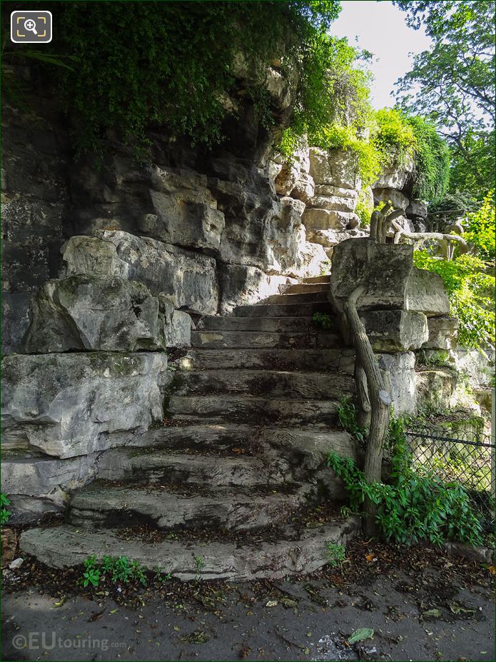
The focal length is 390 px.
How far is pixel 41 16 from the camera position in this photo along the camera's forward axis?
128 inches

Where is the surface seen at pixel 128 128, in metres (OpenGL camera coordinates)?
(-1.40, 2.39, -4.61)

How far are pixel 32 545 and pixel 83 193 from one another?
392 centimetres

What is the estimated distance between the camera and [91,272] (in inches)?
152

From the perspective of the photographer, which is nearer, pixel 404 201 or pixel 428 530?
pixel 428 530

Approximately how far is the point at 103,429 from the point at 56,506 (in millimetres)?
620

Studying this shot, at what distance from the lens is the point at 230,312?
238 inches

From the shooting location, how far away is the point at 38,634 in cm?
199

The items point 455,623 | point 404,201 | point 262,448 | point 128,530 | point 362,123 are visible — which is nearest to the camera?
point 455,623

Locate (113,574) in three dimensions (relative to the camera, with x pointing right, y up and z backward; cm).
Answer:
(-82, -147, -237)

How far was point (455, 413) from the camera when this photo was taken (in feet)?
15.6

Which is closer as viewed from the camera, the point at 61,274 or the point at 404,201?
the point at 61,274

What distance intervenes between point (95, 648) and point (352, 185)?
9435 millimetres

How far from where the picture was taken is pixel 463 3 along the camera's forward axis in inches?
177

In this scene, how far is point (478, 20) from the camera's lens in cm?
449

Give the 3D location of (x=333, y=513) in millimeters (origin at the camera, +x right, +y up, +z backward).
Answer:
(648, -1382, -2959)

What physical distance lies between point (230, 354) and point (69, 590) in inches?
105

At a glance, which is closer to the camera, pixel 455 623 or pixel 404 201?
pixel 455 623

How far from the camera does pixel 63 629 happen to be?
202 centimetres

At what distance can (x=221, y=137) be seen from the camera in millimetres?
5742

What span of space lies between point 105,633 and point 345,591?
4.57 ft

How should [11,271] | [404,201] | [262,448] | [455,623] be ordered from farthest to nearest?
[404,201], [11,271], [262,448], [455,623]

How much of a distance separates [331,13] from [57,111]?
4.55 meters
